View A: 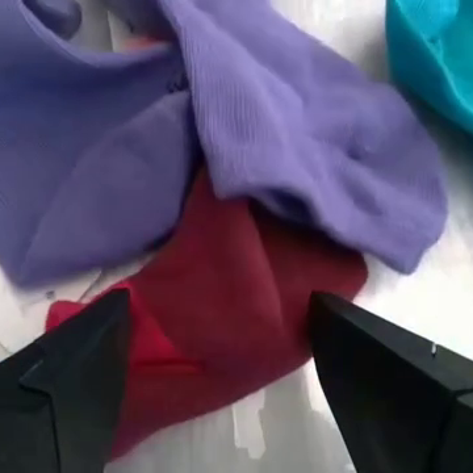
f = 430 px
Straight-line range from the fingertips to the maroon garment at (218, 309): 0.6 cm.
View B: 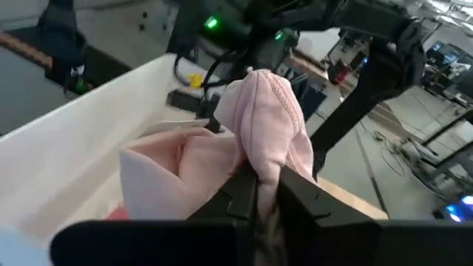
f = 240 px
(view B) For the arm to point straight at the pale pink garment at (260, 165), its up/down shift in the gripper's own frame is 1.2 cm up.
